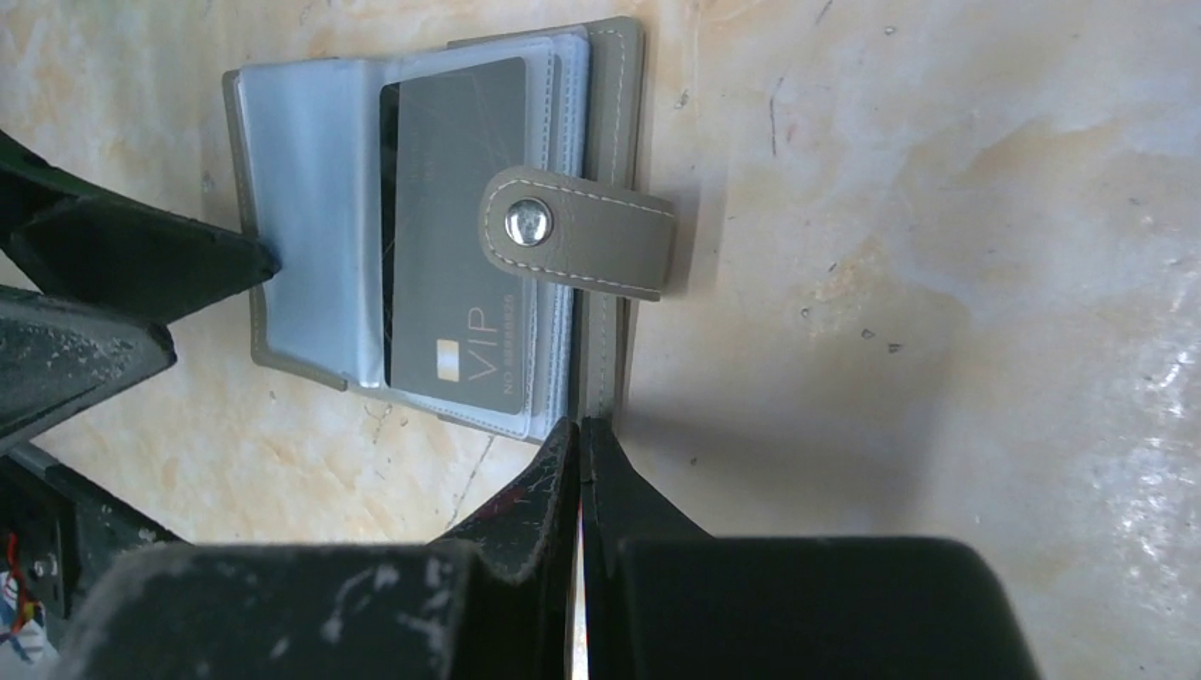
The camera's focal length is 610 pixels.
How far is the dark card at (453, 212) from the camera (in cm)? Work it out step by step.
Actual size ≈ 8.6 cm
Opposite edges: (453, 71), (455, 401)
Size in the image = sqrt((455 - 453)^2 + (401 - 71)^2) = 330 px
Depth = focal length * actual size / size in the image = 610 * 8.6 / 330 = 15.9 cm
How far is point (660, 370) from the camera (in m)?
0.14
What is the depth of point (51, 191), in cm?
19.4
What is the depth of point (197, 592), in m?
0.03
